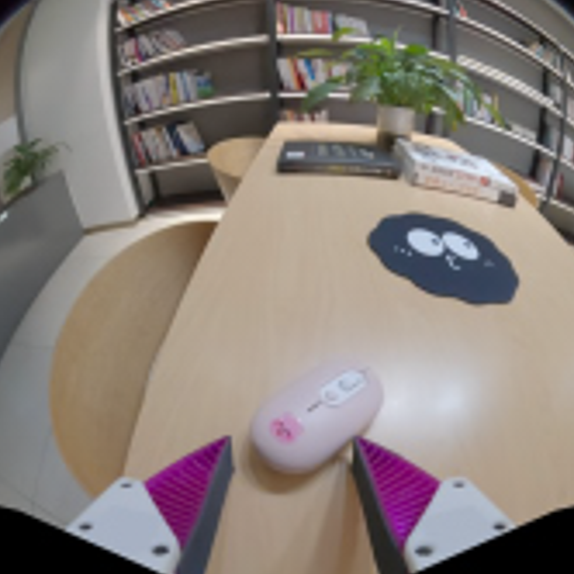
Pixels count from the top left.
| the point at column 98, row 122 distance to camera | 1.60 m |
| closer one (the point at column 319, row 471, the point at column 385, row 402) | the point at column 319, row 471 |
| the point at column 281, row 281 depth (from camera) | 0.33 m |
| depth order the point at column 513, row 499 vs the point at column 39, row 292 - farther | the point at column 39, row 292 |
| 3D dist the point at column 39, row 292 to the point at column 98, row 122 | 1.31 m |
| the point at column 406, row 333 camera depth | 0.27 m |
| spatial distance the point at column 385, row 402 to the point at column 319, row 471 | 0.08 m |
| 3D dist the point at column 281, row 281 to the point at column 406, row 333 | 0.14 m |
